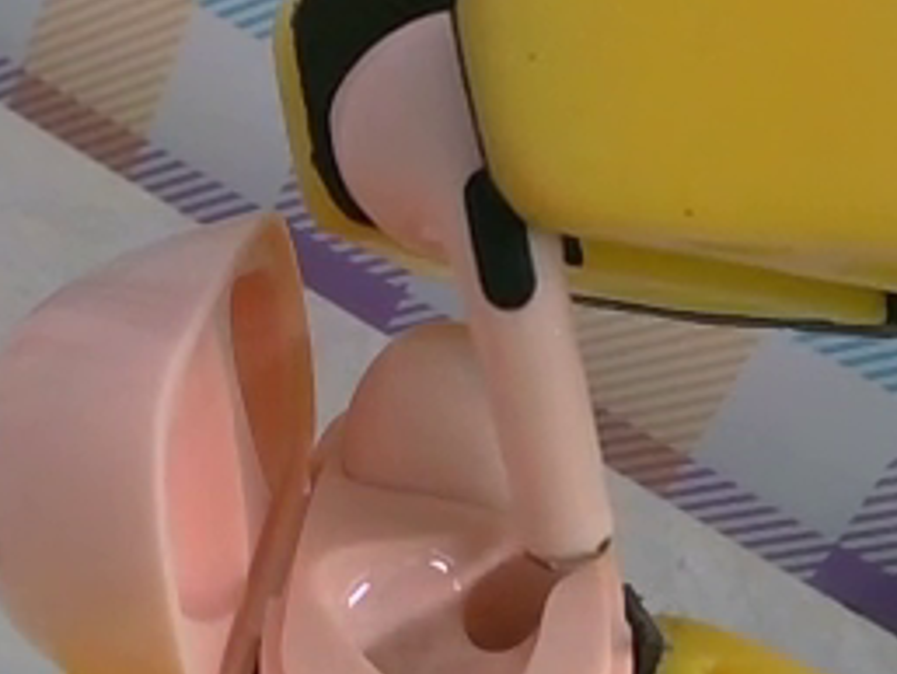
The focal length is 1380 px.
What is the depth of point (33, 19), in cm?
79.9
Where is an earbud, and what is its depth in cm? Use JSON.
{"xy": [406, 151], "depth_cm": 7.8}
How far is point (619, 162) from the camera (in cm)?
7.0
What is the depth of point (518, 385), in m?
0.07
